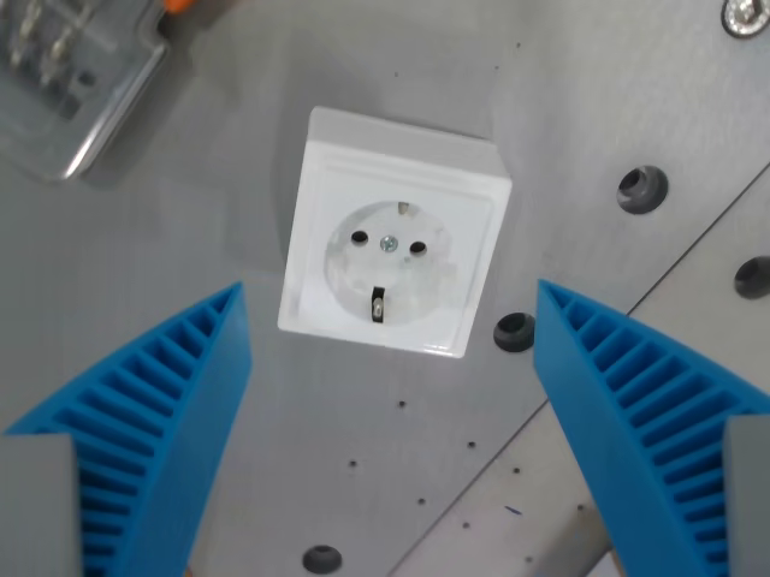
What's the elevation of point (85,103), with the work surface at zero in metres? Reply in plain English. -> Its height is 0.017 m.
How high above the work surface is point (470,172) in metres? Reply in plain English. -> It's 0.045 m up.
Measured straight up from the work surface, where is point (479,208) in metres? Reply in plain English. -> Its height is 0.050 m.
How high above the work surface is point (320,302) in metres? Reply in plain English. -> It's 0.050 m up.
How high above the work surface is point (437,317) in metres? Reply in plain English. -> Its height is 0.051 m.
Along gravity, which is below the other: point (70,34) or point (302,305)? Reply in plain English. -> It's point (70,34).
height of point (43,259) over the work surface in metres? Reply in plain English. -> It's 0.000 m up.
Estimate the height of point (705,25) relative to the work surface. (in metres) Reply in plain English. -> It's 0.000 m up.
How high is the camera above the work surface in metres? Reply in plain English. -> It's 0.249 m up.
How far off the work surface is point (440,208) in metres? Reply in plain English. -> It's 0.050 m up.
